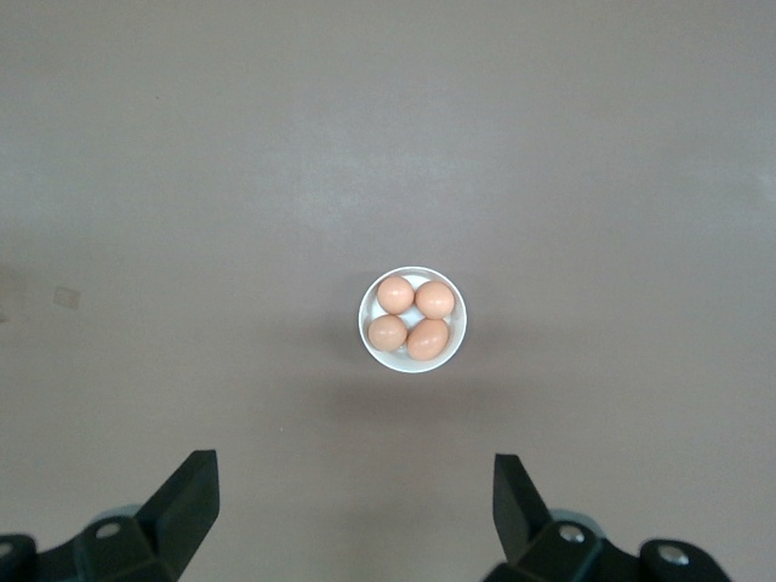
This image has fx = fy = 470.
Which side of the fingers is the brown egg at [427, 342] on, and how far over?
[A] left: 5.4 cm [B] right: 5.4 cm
B

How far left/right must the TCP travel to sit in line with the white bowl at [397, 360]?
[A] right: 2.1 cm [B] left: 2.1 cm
A

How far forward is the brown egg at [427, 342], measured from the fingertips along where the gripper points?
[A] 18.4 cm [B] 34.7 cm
B

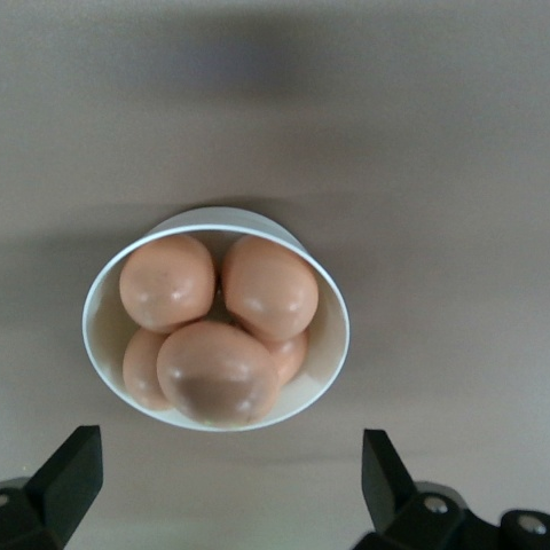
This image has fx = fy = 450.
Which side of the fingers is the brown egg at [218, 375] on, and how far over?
left: 0.7 cm

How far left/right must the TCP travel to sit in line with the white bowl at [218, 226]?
left: 0.7 cm

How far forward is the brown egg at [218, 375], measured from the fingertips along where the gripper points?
1.2 cm

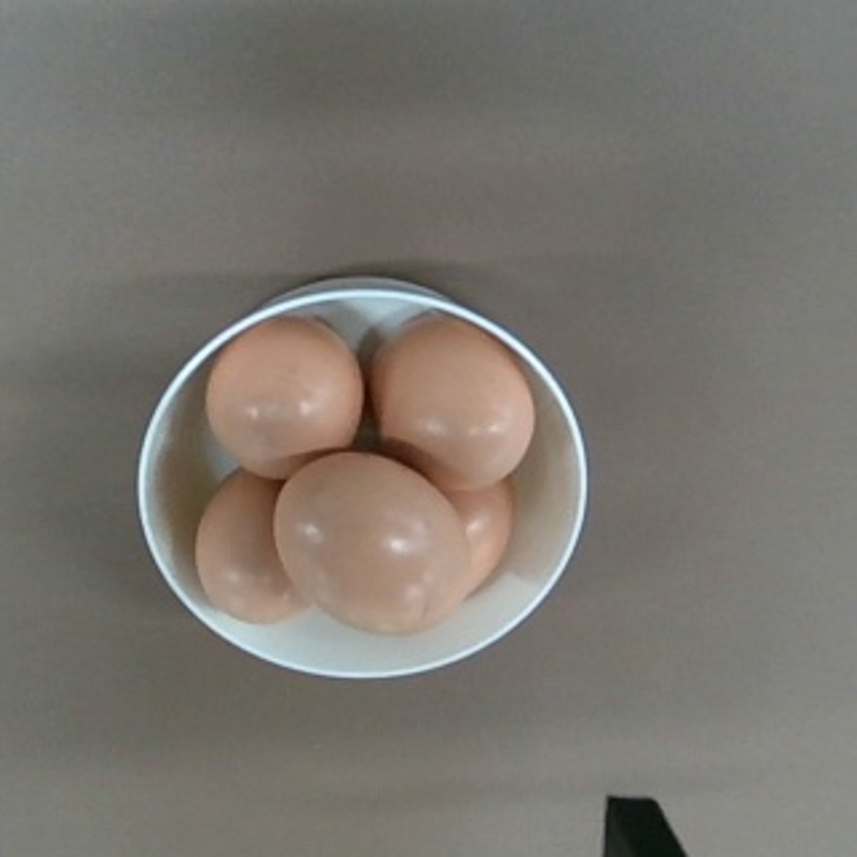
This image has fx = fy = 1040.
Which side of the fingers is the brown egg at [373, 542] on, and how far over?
right: 1.1 cm

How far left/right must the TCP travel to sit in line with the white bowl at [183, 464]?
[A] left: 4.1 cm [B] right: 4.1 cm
A

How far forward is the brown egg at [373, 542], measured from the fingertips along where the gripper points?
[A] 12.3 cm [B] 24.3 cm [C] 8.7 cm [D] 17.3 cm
C

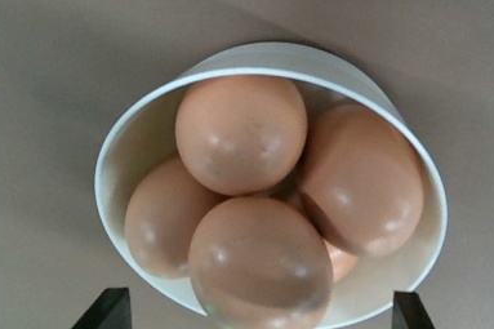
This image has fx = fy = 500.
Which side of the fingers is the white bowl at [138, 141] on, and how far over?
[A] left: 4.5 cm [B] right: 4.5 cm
A

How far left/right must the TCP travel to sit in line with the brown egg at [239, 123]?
left: 0.6 cm

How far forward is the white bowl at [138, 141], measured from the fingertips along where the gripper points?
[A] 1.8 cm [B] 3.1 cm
A

